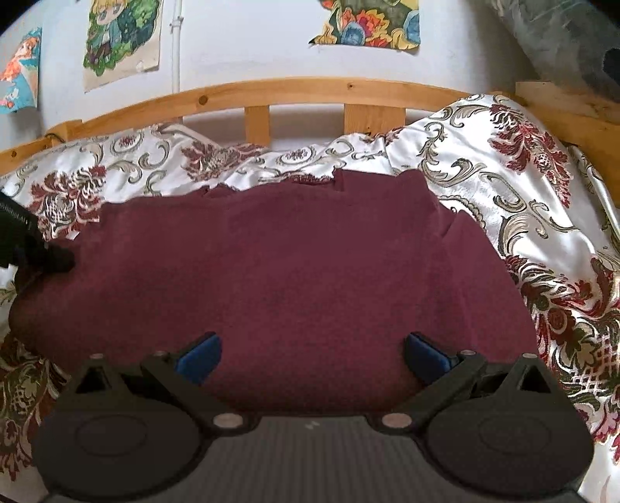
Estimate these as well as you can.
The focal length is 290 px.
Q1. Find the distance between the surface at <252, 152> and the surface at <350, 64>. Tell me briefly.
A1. Somewhere around 28.9 cm.

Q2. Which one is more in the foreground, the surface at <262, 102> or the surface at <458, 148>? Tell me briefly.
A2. That would be the surface at <458, 148>.

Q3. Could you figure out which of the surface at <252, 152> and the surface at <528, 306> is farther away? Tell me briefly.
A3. The surface at <252, 152> sits farther back.

